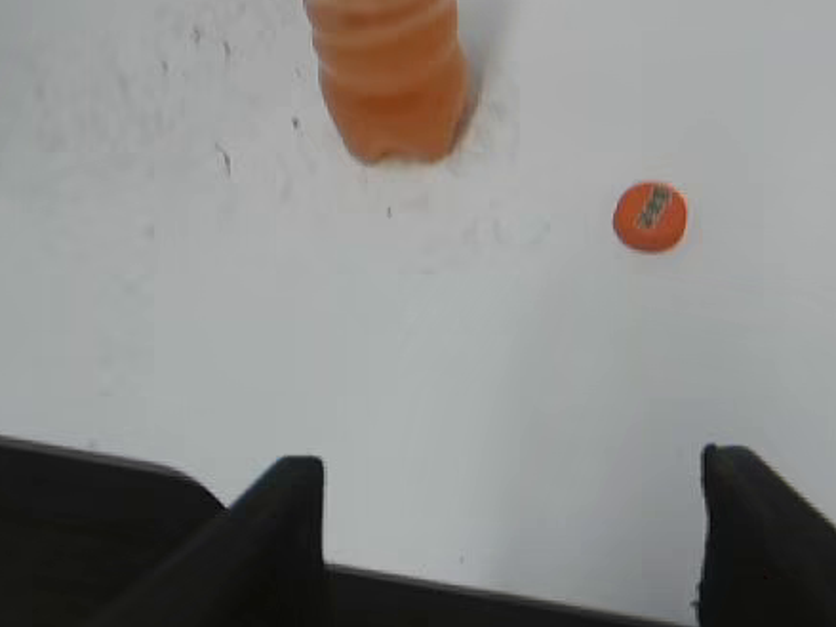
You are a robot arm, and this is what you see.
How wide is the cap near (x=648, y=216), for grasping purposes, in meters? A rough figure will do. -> 0.03 m
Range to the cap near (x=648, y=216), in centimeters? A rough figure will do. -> 37 cm
